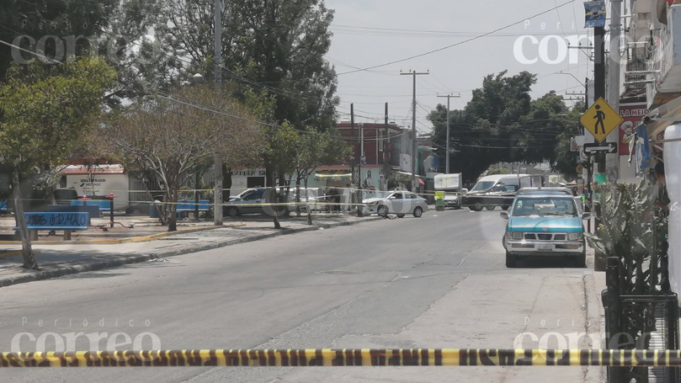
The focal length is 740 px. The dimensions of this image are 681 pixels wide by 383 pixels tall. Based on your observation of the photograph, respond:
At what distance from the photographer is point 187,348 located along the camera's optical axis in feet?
27.5

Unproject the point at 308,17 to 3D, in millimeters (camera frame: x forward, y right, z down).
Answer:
(42125, -1788, -9845)

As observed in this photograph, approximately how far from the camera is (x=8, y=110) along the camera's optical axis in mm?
15609

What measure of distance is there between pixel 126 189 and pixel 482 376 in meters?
42.9

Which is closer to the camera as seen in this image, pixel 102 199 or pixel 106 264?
pixel 106 264

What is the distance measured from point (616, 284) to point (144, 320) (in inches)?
269

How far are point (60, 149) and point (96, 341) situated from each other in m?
8.81

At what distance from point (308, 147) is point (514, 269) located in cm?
2335

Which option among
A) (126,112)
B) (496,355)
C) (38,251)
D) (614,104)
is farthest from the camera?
(126,112)

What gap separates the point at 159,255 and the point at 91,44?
624 cm

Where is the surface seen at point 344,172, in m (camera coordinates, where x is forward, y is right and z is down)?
(60.97, 0.35, -1.55)

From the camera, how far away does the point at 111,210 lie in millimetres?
30141

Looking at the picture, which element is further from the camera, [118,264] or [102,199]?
[102,199]

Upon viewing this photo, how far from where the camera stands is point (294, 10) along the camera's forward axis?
41.2 metres

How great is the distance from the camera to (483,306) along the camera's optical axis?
1163 cm

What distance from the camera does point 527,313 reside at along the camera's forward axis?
11.0 m

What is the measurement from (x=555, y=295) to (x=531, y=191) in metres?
6.36

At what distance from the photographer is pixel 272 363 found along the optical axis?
178 inches

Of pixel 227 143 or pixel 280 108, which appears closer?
pixel 227 143

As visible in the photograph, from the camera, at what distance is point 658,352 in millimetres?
4293

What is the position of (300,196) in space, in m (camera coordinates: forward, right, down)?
(46.88, -2.49, 0.31)

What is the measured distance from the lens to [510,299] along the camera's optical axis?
485 inches

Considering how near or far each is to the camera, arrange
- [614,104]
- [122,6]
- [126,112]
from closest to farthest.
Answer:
[614,104] < [126,112] < [122,6]
